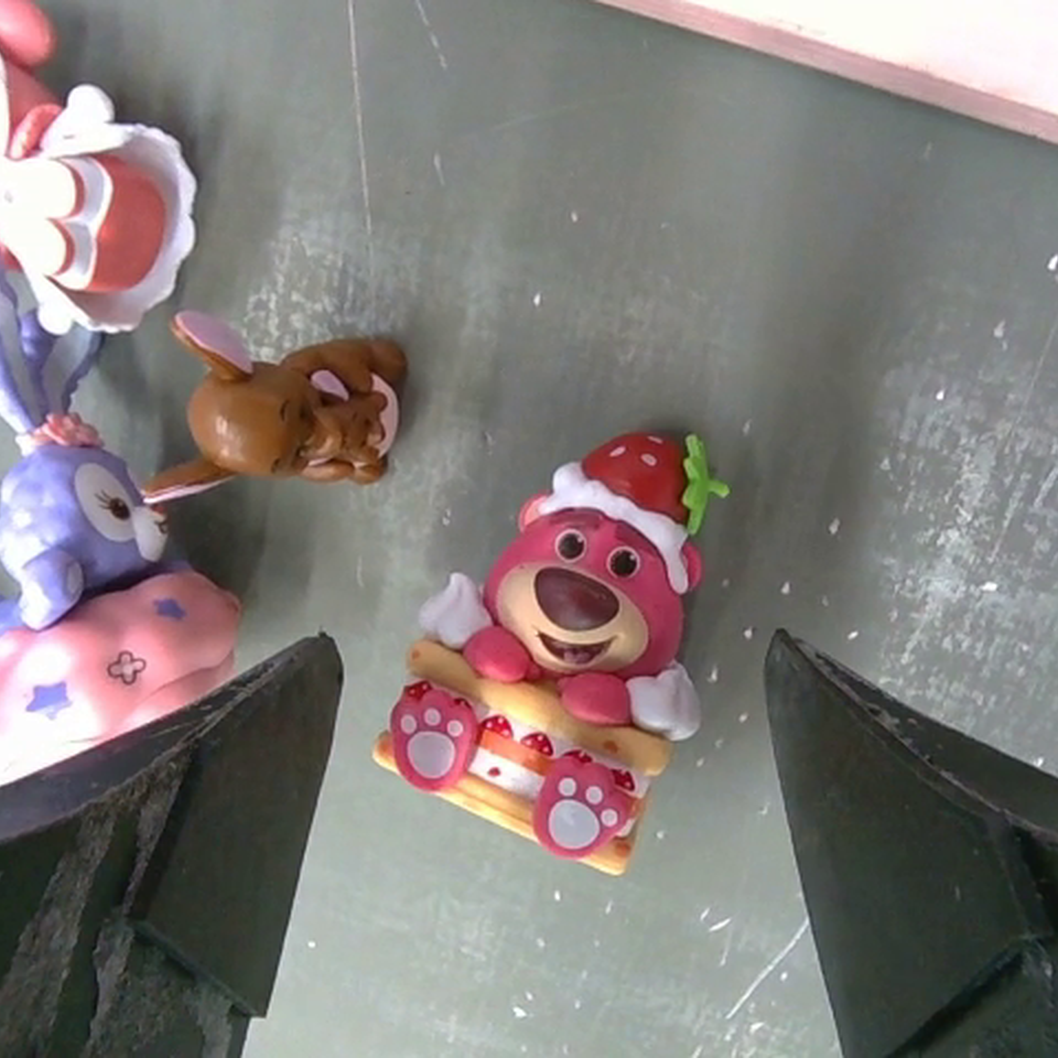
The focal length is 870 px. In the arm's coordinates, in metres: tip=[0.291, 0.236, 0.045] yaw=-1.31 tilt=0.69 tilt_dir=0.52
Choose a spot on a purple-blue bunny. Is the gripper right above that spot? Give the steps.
Purple-blue bunny: pixel (80, 538)
Spot straight below the gripper: (551, 653)
Gap right in the image ≈ -0.084 m
Gap up in the image ≈ 0.018 m
Image right, in the arm's axes = (cos(yaw), sin(yaw)) = (cos(-1.31), sin(-1.31)) = (0.258, -0.966)
Image up, in the arm's axes = (-sin(yaw), cos(yaw)) = (0.966, 0.258)
Move = gap right × image right + gap up × image up = -0.084 × (0.258, -0.966) + 0.018 × (0.966, 0.258) = (-0.004, 0.086) m
Goal = tip + move = (0.291, 0.236) + (-0.004, 0.086) = (0.287, 0.322) m
Distance to move = √((-0.004)² + 0.086²) = 0.086 m
Lined up (within 0.02 m)? 0.086 ≥ 0.02, so no
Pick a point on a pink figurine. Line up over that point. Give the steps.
Pink figurine: pixel (80, 197)
Spot straight below the gripper: (551, 653)
Gap right in the image ≈ -0.080 m
Gap up in the image ≈ 0.076 m
Image right, in the arm's axes = (cos(yaw), sin(yaw)) = (cos(-1.31), sin(-1.31)) = (0.258, -0.966)
Image up, in the arm's axes = (-sin(yaw), cos(yaw)) = (0.966, 0.258)
Move = gap right × image right + gap up × image up = -0.080 × (0.258, -0.966) + 0.076 × (0.966, 0.258) = (0.053, 0.097) m
Goal = tip + move = (0.291, 0.236) + (0.053, 0.097) = (0.344, 0.333) m
Distance to move = √(0.053² + 0.097²) = 0.111 m
Lined up already (within 0.02 m)? 0.111 ≥ 0.02, so no
